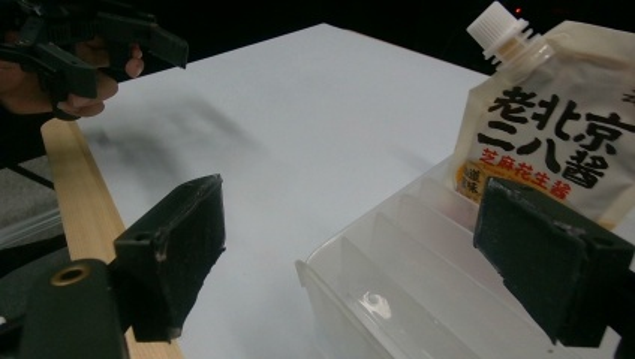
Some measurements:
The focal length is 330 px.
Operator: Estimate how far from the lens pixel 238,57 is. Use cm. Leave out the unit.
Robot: 58.3
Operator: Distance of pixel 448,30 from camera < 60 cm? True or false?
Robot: False
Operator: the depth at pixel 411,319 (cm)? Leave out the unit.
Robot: 16.9
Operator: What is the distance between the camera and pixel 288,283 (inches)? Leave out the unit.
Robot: 9.4
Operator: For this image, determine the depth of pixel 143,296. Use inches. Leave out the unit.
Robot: 2.5
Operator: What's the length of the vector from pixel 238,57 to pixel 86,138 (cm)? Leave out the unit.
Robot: 28.5
